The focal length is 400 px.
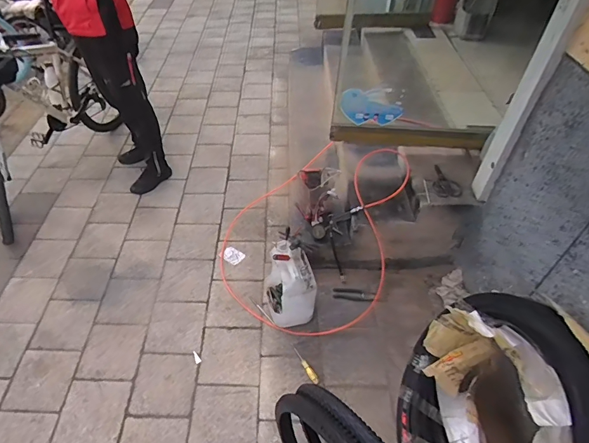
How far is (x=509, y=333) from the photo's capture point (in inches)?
47.84

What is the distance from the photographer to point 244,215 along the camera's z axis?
214.6 centimetres

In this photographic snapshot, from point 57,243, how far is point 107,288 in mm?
423

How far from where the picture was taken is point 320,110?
2.51 m

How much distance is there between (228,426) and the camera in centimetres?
142.8

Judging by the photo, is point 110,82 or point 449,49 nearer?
point 110,82

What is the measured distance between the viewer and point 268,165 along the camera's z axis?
246.1 cm

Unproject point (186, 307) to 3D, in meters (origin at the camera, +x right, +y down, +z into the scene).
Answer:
(-0.501, 0.397, 1.781)

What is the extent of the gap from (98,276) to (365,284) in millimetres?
1266

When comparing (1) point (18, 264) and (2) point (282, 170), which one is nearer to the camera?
(1) point (18, 264)

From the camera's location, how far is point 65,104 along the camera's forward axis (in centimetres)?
213.5

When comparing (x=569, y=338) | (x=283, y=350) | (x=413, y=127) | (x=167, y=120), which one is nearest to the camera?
(x=569, y=338)

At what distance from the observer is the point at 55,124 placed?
2189 mm

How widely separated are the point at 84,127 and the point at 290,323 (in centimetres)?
188.3

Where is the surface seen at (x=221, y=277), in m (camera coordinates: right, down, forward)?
(-0.358, 0.272, 1.902)

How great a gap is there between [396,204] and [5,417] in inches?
69.97

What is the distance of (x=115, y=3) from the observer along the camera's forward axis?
63.81 inches

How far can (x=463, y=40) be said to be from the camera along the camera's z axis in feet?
7.95

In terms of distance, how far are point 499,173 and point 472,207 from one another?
18.6 centimetres

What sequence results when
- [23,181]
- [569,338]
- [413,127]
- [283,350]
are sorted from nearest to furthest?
[569,338], [283,350], [413,127], [23,181]

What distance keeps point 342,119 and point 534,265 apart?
0.91 meters

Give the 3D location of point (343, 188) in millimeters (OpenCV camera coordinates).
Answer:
(222, -156, 1913)

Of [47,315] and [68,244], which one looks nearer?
[47,315]
